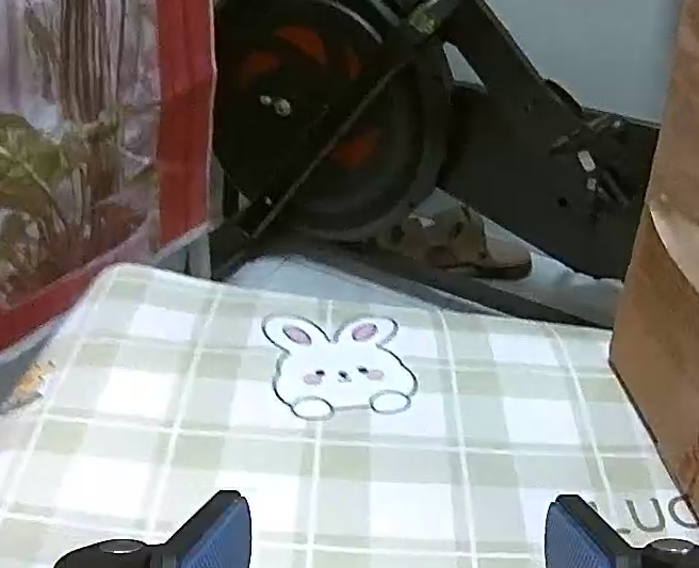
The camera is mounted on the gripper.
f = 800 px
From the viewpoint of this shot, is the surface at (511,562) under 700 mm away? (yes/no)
yes
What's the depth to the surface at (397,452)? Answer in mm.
368 mm
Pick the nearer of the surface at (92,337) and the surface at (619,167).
the surface at (92,337)
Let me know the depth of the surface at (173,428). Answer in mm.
374 mm
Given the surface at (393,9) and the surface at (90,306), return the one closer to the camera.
the surface at (90,306)
